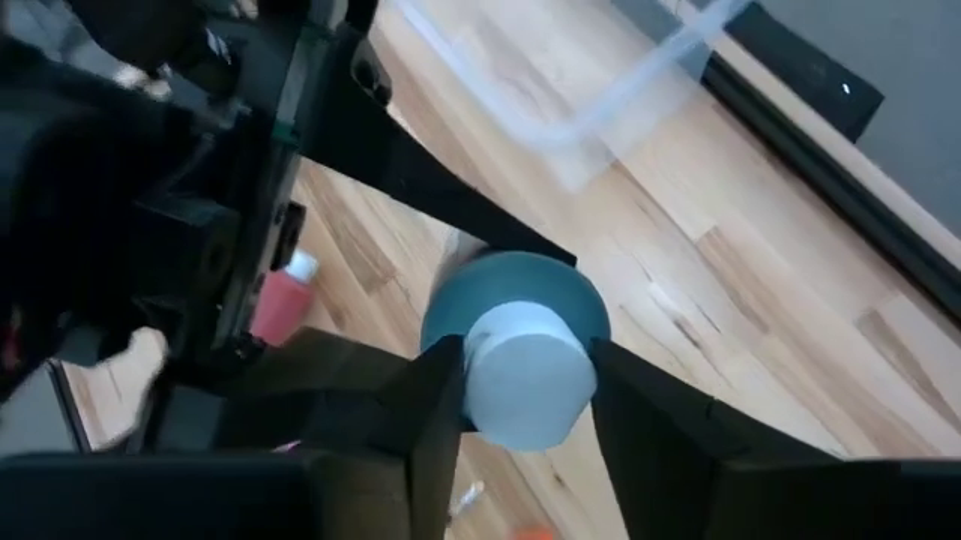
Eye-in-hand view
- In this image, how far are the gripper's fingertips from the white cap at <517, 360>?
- 0.013 m
